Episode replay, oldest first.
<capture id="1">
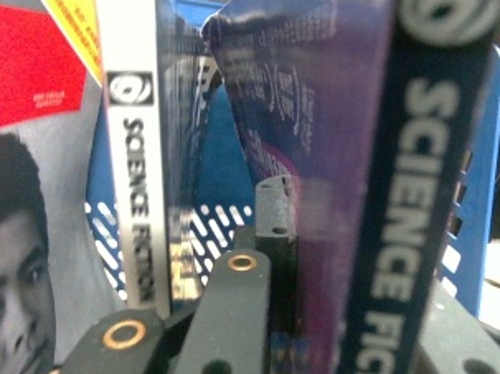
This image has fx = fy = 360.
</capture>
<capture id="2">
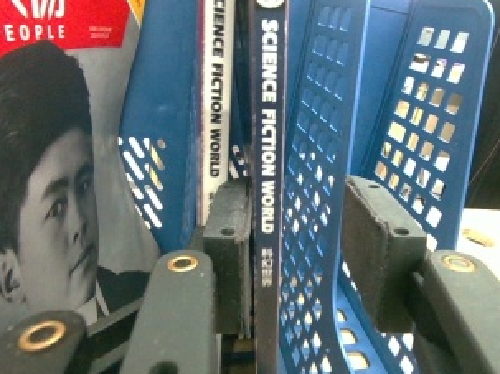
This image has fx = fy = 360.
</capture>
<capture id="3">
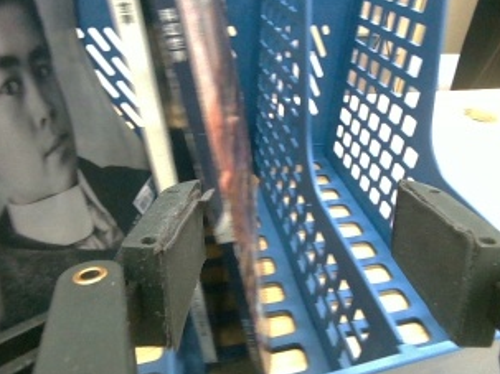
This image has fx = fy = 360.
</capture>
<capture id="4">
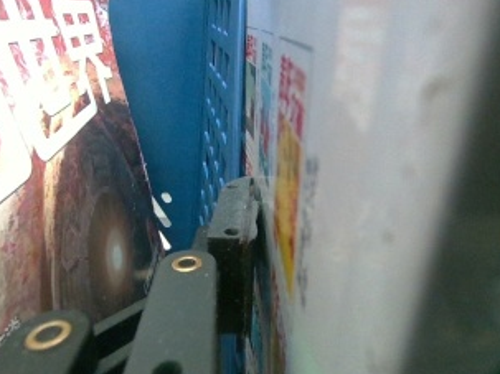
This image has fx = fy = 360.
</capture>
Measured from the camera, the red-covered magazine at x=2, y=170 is 8 cm away.
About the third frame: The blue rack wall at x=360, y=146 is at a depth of 30 cm.
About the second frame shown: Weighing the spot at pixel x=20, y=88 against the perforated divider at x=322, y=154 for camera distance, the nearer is the spot at pixel x=20, y=88.
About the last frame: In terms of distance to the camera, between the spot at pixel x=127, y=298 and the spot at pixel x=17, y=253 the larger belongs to the spot at pixel x=127, y=298.
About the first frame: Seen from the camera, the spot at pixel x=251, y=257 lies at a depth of 8 cm.
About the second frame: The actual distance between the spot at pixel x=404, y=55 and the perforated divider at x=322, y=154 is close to 12 cm.
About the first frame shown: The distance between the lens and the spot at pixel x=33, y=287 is 18 cm.
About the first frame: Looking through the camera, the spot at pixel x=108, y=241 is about 26 cm away.
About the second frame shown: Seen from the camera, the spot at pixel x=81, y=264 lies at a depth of 21 cm.
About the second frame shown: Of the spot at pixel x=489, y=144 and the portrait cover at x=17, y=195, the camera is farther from the spot at pixel x=489, y=144.
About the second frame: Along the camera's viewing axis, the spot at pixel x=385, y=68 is 29 cm out.
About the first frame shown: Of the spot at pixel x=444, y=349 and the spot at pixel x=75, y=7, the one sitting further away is the spot at pixel x=75, y=7.
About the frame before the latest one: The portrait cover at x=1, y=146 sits 17 cm from the camera.
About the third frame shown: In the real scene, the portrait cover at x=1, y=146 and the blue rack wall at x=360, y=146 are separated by 25 cm, point to point.
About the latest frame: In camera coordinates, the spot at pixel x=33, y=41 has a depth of 10 cm.
